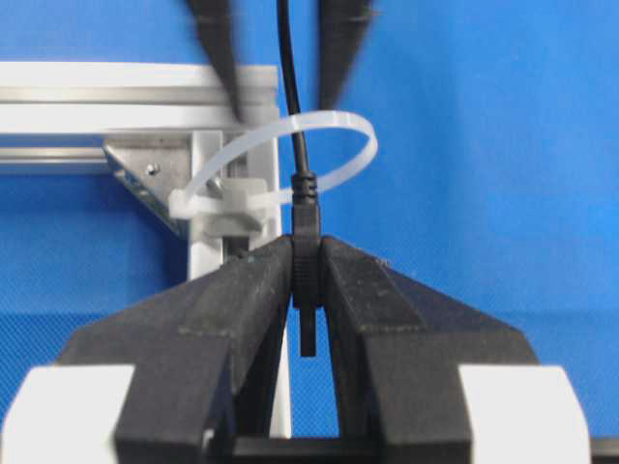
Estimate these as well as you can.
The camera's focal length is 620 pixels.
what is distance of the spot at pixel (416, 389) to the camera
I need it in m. 0.064 metres
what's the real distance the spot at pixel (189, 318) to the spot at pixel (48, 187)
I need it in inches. 6.8 inches
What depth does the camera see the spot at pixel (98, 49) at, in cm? 26.2 centimetres
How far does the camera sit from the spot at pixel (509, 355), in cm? 6.8 centimetres
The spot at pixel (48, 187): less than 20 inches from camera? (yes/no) Yes
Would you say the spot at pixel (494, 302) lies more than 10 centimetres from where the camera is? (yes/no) Yes
